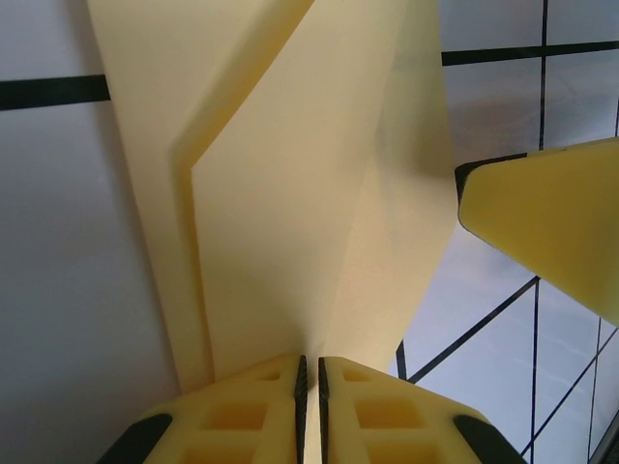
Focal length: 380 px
the spot at pixel <417, 170> camera distance	11.3 cm
closer to camera (the spot at pixel <482, 348> vs the spot at pixel <43, 438>)	The spot at pixel <43, 438>
the spot at pixel <43, 438> ↔ the spot at pixel <417, 170> distance	10.6 cm
